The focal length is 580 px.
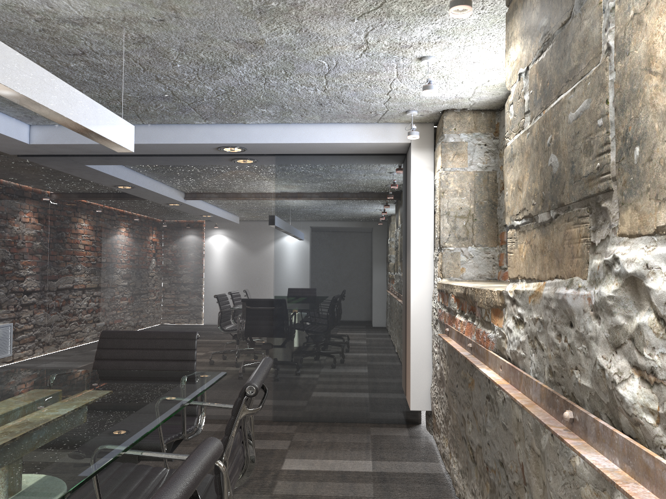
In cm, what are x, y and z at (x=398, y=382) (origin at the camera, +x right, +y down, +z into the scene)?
(48, 98, 427)

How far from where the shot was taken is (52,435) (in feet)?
4.81

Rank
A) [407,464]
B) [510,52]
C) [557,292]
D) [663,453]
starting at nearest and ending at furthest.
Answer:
[663,453]
[557,292]
[510,52]
[407,464]

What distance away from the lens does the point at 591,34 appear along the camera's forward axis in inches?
48.6

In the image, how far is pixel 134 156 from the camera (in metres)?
4.46

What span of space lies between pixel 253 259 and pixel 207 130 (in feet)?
3.32

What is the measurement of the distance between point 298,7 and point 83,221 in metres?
2.96

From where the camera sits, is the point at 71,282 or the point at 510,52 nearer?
the point at 510,52

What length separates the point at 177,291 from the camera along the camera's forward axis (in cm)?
441

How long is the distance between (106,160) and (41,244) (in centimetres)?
83

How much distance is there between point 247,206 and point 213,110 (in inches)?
36.5

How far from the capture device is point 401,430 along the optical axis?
13.4 feet

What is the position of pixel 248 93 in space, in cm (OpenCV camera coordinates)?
(-49, -90, 332)

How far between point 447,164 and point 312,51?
1.30 m

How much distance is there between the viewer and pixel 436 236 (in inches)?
148

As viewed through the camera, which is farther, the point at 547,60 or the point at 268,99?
the point at 268,99

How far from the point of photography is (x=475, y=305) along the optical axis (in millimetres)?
2408

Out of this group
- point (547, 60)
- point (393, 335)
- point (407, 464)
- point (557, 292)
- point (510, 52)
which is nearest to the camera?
point (557, 292)

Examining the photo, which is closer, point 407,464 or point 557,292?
point 557,292

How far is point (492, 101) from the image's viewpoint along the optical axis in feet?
11.3

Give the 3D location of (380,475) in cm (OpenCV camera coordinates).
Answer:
(26, 125, 319)

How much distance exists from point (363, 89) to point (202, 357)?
7.78ft

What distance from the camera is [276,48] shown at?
104 inches
